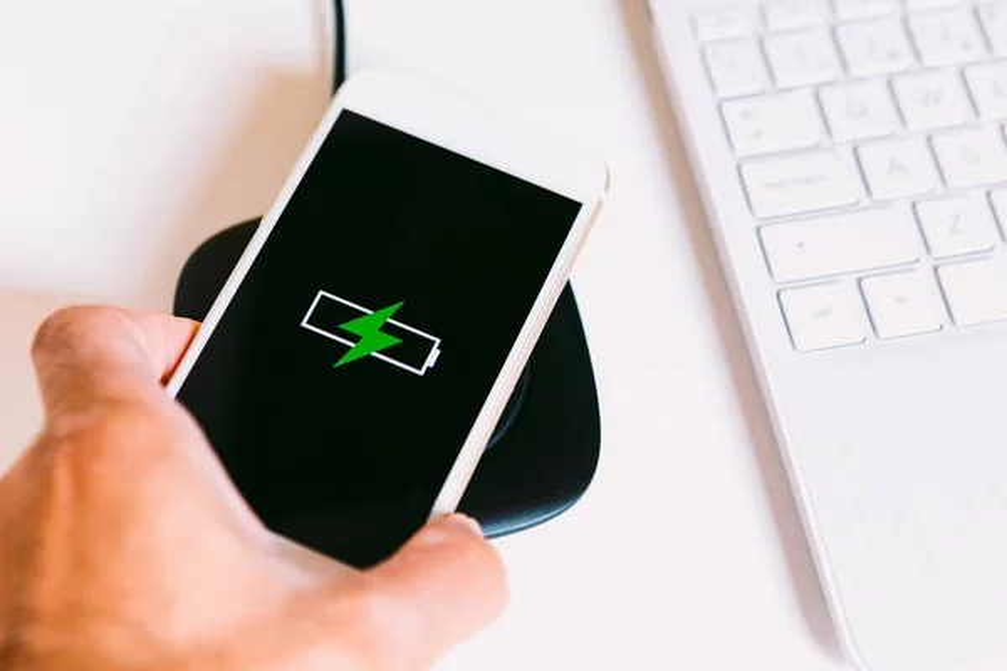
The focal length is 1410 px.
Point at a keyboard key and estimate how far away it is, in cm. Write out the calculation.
Position in the image: (840, 244)
Edges: (766, 254), (915, 235)
Apparent span = √((915 - 766)² + (254 - 235)²) = 150 px
True span ≈ 3.7 cm
Depth = focal length · true span / apparent span = 1410 · 3.7 / 150 = 34.8 cm
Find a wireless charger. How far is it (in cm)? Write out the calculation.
Position in the image: (527, 428)
Edges: (192, 257), (594, 465)
Apparent span = √((594 - 192)² + (465 - 257)²) = 453 px
True span ≈ 11.0 cm
Depth = focal length · true span / apparent span = 1410 · 11.0 / 453 = 34.2 cm
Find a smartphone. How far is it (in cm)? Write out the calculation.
Position in the image: (386, 314)
Edges: (272, 529), (494, 113)
Apparent span = √((494 - 272)² + (529 - 113)²) = 472 px
True span ≈ 11.3 cm
Depth = focal length · true span / apparent span = 1410 · 11.3 / 472 = 33.8 cm
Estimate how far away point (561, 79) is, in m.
0.383
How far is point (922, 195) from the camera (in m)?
0.355
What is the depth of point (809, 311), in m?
0.343
